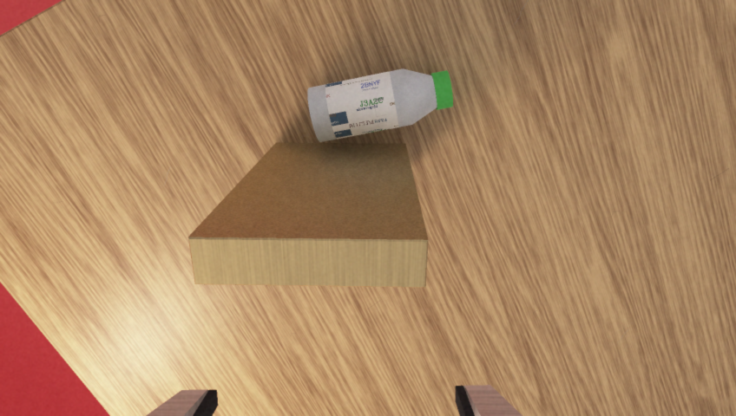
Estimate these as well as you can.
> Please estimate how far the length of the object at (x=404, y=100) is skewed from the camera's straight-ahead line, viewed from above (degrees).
around 75 deg
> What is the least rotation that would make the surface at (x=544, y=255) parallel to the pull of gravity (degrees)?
around 90 deg
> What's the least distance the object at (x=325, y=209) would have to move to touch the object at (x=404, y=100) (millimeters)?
around 6 mm
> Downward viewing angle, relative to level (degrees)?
around 69 deg
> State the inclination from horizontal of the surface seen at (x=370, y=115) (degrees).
around 14 deg
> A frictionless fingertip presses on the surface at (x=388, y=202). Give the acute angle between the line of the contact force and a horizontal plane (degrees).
around 0 deg
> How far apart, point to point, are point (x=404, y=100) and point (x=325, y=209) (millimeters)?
around 141 mm
